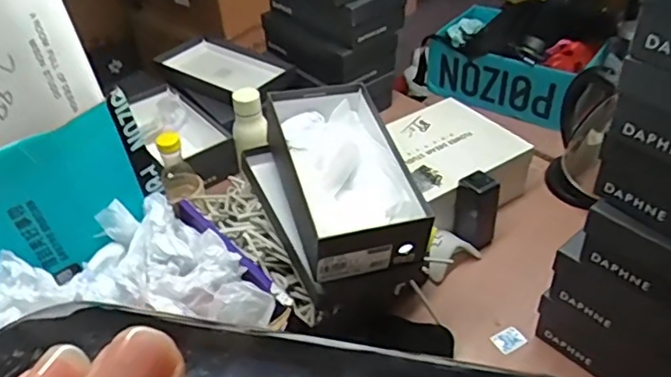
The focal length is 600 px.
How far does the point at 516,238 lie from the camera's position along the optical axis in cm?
109.0

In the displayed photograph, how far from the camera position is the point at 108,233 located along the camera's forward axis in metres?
0.85

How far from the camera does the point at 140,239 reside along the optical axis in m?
0.84

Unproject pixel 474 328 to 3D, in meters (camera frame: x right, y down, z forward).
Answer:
(0.213, 0.215, 0.922)

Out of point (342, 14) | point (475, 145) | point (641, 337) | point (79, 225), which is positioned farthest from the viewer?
point (342, 14)

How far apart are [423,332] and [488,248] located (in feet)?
0.80

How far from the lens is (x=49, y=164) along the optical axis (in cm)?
77.0

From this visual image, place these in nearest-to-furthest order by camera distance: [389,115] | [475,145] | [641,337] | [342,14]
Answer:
[641,337] → [475,145] → [342,14] → [389,115]

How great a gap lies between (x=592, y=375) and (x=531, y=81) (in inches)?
27.12

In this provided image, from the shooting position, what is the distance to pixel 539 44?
1.31 meters

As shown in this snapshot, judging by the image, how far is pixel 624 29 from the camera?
4.538 feet

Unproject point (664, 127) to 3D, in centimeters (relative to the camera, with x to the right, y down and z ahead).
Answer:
(32.4, -6.0, 59.2)

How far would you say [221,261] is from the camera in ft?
2.71

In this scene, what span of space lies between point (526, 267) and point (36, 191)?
2.574ft

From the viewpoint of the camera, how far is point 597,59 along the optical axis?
136.4 cm

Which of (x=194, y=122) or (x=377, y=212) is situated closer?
(x=377, y=212)

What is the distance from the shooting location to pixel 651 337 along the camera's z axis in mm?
740

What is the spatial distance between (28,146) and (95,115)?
0.09 meters

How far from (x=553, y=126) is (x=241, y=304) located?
88.4 cm

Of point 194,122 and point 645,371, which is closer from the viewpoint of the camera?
point 645,371

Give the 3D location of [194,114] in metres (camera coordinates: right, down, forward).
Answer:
(-0.302, -0.159, 1.288)

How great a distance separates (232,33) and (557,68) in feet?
5.29
